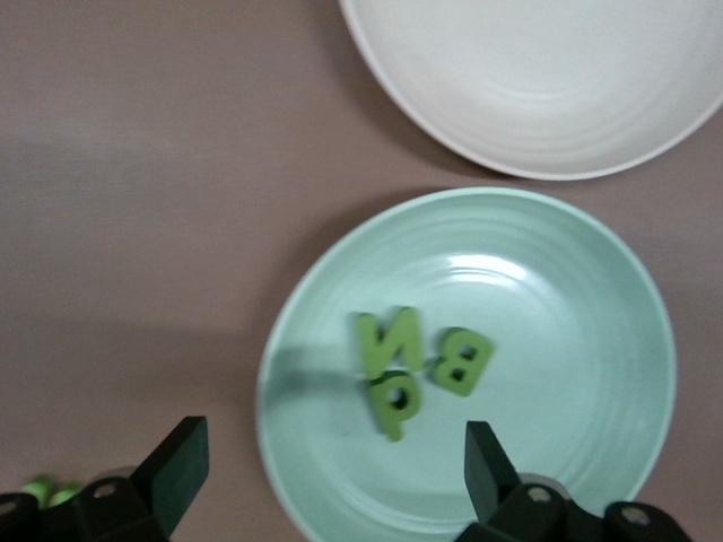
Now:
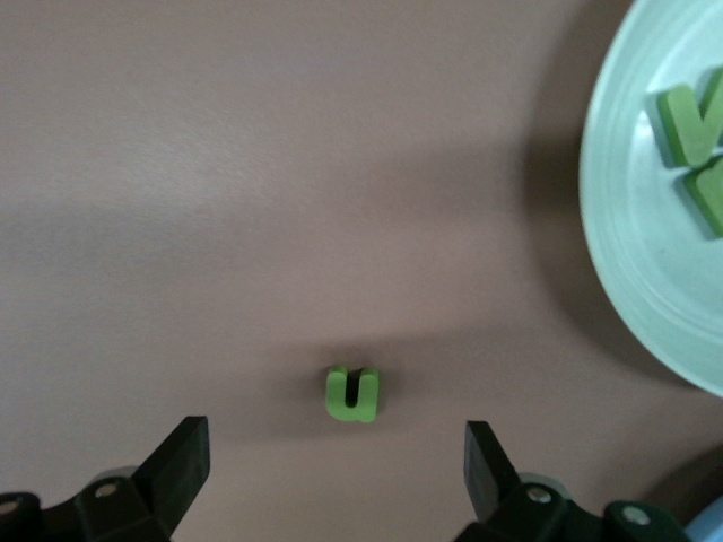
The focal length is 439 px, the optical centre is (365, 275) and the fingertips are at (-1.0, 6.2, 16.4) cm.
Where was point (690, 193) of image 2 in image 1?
[368, 396]
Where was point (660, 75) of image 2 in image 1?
[359, 301]
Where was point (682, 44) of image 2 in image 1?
[384, 281]
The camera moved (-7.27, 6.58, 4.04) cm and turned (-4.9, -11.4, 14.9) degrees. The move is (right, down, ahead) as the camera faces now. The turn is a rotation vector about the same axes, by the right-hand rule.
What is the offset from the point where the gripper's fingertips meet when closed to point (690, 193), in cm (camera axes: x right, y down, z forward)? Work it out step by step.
In image 1: (368, 396)
Lens distortion: small
With the camera's turn undone = (368, 396) rotated by (4.9, 11.4, -14.9) degrees = (482, 343)
Shift in x = 482 − 690 = -208 px
Pixels from centre = 482 − 365 = 117 px
Depth = (focal length × move right − pixels from centre × move ahead) / shift = (439 × (-7.27) − 117 × 4.04) / (-208) = (-3191.53 − 472.68) / (-208) = -3664.21 / (-208) = 17.6 cm
Right of the camera ≈ 13.2 cm
Down from the camera ≈ -3.3 cm
From the fingertips = (right, down, depth) − fingertips = (13.2, -3.3, 17.6) − (-1.0, 6.2, 16.4) = (14.2, -9.5, 1.2) cm
Between the fingers? no
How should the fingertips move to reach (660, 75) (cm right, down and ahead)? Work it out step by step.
In image 1: (359, 301)
Lens distortion: small
With the camera's turn undone = (359, 301) rotated by (4.9, 11.4, -14.9) degrees = (448, 253)
Shift in x = 448 − 660 = -212 px
Pixels from centre = 448 − 365 = 83 px
Depth = (focal length × move right − pixels from centre × move ahead) / shift = (439 × (-7.27) − 83 × 4.04) / (-212) = (-3191.53 − 335.32) / (-212) = -3526.85 / (-212) = 16.6 cm
Right of the camera ≈ 11.3 cm
Down from the camera ≈ -7.7 cm
From the fingertips = (right, down, depth) − fingertips = (11.3, -7.7, 16.6) − (-1.0, 6.2, 16.4) = (12.3, -13.9, 0.2) cm
Between the fingers? no
